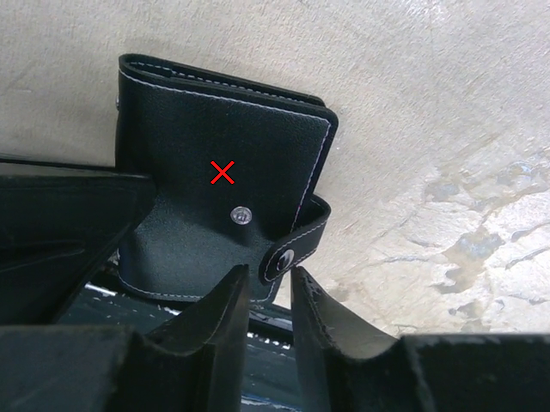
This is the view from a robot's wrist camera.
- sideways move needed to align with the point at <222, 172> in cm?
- 1.8 centimetres to the left
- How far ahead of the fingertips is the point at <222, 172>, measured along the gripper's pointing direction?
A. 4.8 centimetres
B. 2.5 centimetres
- B
